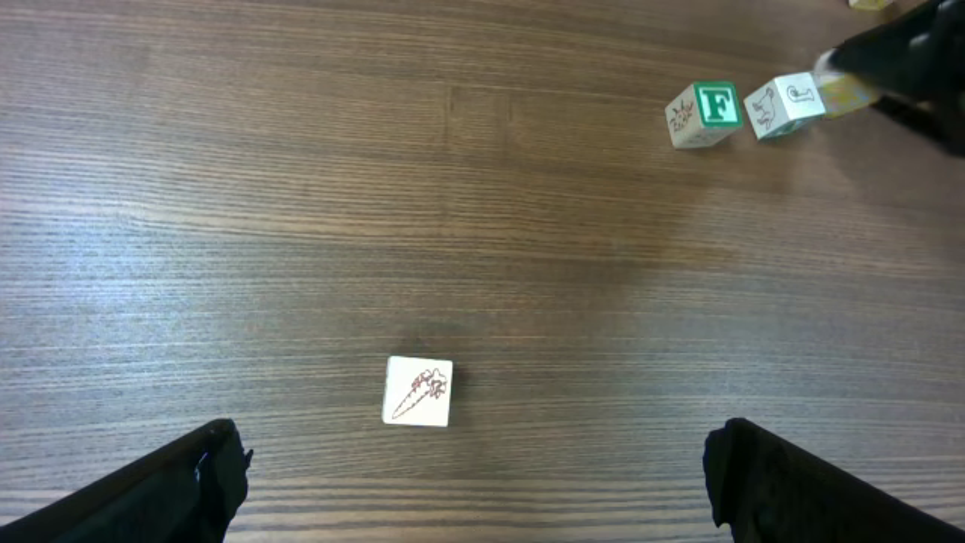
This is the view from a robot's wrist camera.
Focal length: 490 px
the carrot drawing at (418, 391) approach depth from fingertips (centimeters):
10.6
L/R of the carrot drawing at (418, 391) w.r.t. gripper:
left
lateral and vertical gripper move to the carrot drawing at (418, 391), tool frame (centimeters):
left 2.9, down 7.4
